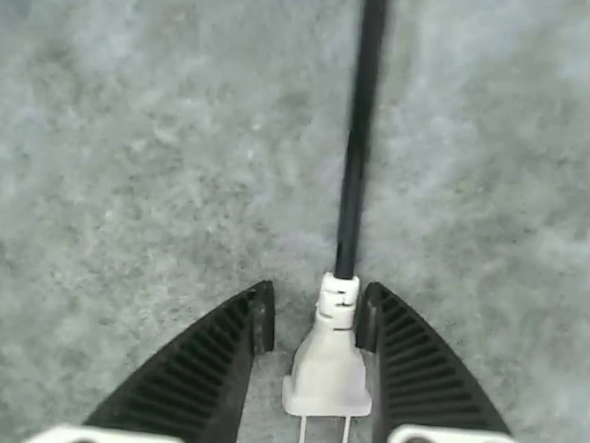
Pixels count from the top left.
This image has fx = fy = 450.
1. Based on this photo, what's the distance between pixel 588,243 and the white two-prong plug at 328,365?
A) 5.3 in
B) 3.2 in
B
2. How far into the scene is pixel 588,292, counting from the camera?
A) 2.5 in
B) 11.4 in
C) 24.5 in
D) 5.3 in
D
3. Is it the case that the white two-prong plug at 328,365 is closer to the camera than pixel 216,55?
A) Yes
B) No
B
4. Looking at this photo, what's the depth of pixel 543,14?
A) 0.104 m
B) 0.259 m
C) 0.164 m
A
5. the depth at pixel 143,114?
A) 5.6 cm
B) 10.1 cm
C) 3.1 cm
B
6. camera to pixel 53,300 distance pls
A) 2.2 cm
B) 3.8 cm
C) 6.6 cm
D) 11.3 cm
D
